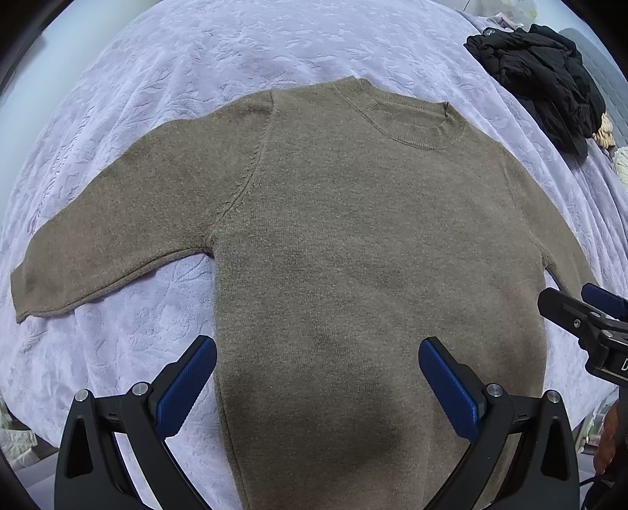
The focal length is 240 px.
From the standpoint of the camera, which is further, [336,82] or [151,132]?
[336,82]

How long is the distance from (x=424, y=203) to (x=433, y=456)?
263 mm

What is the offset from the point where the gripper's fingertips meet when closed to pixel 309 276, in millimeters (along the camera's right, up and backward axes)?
(-5, 27, -61)

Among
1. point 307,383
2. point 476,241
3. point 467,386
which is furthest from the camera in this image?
point 476,241

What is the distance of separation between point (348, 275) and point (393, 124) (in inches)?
7.41

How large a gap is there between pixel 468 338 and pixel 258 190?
244mm

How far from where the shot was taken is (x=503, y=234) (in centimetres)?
22.8

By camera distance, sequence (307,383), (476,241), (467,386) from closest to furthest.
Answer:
1. (467,386)
2. (307,383)
3. (476,241)

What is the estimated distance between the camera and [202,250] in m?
0.187

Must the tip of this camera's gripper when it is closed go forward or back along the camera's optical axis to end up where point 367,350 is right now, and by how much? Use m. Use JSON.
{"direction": "forward", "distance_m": 0.055}

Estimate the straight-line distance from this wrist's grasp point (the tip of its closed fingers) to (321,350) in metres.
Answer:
0.060

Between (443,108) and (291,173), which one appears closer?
(291,173)

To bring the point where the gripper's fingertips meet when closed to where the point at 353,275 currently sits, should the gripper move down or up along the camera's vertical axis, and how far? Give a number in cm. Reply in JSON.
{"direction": "up", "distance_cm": 2.8}

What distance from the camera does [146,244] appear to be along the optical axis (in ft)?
0.577

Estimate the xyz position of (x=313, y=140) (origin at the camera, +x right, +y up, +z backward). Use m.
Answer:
(-0.002, 0.124, -0.216)

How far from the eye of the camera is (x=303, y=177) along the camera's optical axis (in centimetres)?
20.8

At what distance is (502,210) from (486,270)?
97mm

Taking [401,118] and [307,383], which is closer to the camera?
[307,383]

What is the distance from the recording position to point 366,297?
195 millimetres

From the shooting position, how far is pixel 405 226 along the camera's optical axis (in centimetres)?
21.4

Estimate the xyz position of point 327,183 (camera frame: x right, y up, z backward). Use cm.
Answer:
(1.1, 7.6, -21.0)

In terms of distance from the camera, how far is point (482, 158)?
24.7 cm

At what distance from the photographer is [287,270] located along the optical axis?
190 mm

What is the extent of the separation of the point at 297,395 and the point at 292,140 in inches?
9.04

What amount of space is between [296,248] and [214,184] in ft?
0.311

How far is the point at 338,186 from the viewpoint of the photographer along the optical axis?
211 mm

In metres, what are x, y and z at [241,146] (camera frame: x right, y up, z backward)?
(-0.071, 0.116, -0.208)
